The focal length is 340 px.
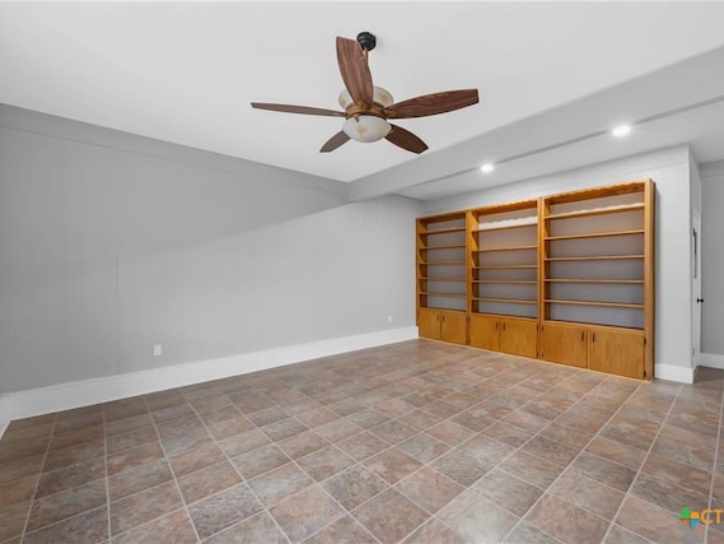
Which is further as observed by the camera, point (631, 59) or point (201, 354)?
point (201, 354)

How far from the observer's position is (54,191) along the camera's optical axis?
11.3 ft

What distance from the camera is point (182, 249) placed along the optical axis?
4.16 meters

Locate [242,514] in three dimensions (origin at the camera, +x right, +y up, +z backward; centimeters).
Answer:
(-66, -135, -191)

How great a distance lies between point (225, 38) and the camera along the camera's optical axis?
222cm

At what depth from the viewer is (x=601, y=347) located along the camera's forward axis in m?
4.20

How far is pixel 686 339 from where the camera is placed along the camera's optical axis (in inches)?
147

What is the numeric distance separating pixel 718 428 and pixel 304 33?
4400 mm

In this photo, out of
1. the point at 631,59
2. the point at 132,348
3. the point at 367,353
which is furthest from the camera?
the point at 367,353

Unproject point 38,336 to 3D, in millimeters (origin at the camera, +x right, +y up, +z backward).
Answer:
(-3046, -615, -3351)

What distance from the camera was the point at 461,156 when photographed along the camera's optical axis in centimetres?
379

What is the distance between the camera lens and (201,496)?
2075mm

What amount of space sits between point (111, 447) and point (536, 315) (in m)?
5.36

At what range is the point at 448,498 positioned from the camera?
195 centimetres

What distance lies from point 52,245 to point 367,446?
139 inches

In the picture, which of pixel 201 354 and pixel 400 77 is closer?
pixel 400 77

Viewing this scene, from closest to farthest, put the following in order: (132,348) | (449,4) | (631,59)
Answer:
(449,4) < (631,59) < (132,348)

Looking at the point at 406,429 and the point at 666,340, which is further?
the point at 666,340

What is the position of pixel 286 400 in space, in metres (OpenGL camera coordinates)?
(-0.77, -1.35, -3.56)

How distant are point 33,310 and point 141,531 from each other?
8.75 feet

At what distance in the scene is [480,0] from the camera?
6.04 feet

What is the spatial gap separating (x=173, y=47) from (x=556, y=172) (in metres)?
4.86

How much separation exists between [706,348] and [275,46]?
627 cm
